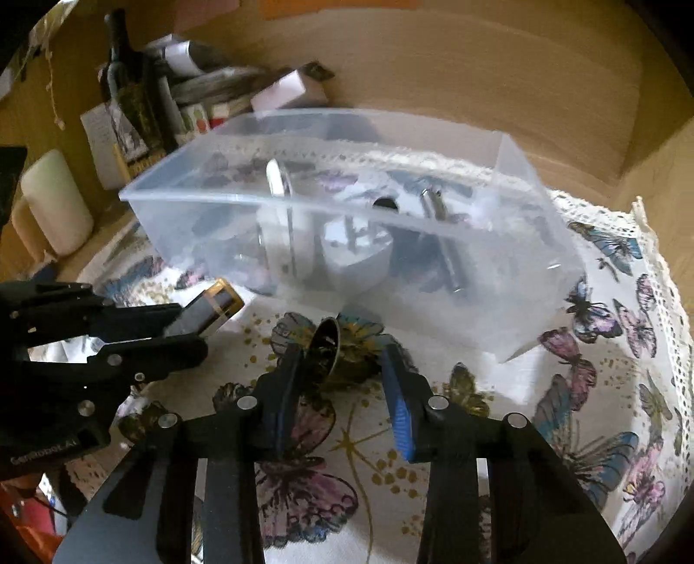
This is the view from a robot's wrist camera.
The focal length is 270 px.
**Question:** Report the depth value at the spot at pixel (456,260). [cm] No need to be exact. Digits only.
**Answer:** 9

**Question:** Give me the range from the camera to the small dark round tin at (323,347). [cm] No need to be exact. Digits only.
**Answer:** 12

**Question:** I'd like the distance from the camera to the spot at pixel (486,92). [cm] No need to be exact. Digits only.
**Answer:** 22

**Question:** Now determine: the spot at pixel (440,276) or the spot at pixel (282,178), which is farther from the camera?
**Answer:** spot at pixel (282,178)

**Question:** What's the depth of the spot at pixel (416,95) in this frame, in cm? No need to be exact. Digits only.
**Answer:** 26

**Question:** Give me the depth of the spot at pixel (313,247). [cm] No need to be exact. Digits only.
**Answer:** 11

